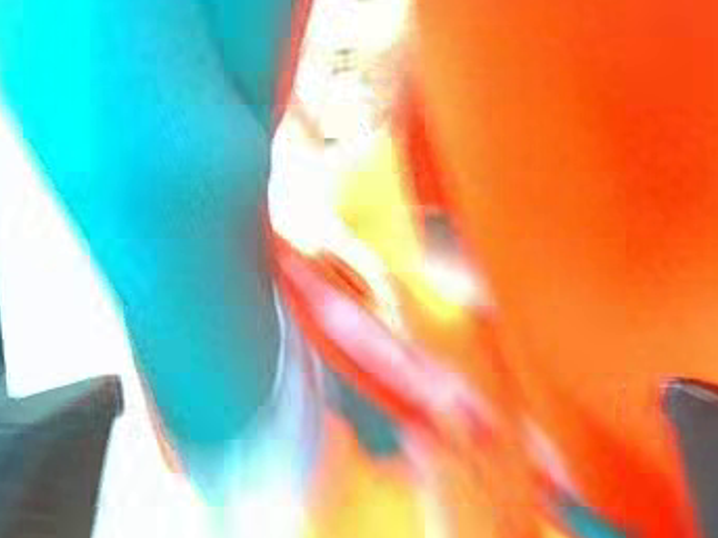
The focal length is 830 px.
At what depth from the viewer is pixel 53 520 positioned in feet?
0.251

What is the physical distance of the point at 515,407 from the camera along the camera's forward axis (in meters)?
0.174

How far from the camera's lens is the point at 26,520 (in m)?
0.070

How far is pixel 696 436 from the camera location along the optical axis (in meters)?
0.097

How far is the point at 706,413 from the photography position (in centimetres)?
9.5
